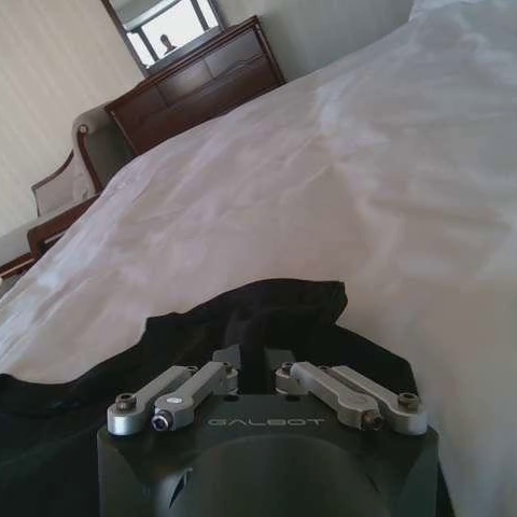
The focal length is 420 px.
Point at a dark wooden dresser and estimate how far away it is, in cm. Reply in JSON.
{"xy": [232, 69], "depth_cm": 263.5}
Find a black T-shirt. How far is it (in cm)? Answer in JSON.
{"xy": [7, 422], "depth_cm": 33.2}
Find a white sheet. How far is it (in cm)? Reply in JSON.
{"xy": [409, 172], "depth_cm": 38.6}
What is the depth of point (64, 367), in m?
0.380
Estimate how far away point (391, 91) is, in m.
0.574
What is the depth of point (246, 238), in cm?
42.8
